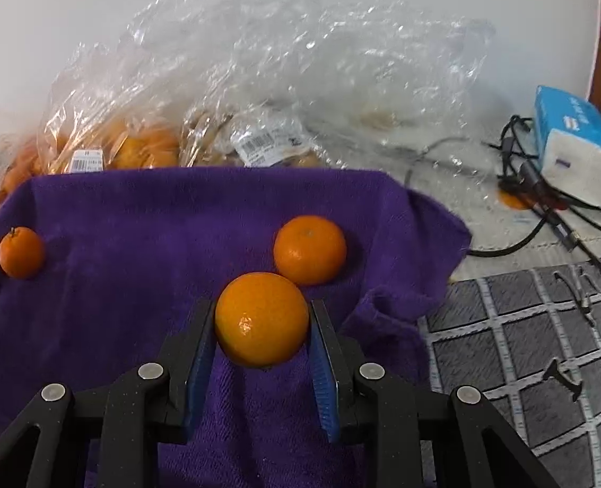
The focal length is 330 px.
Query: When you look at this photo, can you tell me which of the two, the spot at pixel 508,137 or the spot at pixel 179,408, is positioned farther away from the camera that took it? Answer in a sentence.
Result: The spot at pixel 508,137 is further.
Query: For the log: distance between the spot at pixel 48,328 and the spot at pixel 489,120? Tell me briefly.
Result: Roughly 18.1 inches.
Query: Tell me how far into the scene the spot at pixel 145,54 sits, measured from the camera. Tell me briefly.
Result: Depth: 9.7 inches.
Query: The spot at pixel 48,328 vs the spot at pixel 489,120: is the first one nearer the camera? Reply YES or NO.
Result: YES
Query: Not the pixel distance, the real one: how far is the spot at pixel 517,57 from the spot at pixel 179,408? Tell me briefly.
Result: Around 17.3 inches.
